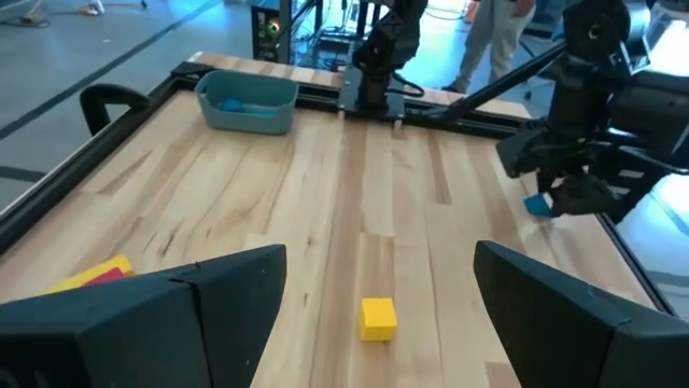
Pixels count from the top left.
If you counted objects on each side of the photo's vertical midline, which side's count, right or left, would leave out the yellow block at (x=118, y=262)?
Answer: Right.
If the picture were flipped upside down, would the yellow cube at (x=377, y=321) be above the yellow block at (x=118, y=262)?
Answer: Yes.
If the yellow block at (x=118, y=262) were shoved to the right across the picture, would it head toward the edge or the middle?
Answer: The middle.
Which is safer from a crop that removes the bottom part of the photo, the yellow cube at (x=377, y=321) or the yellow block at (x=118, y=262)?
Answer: The yellow block.
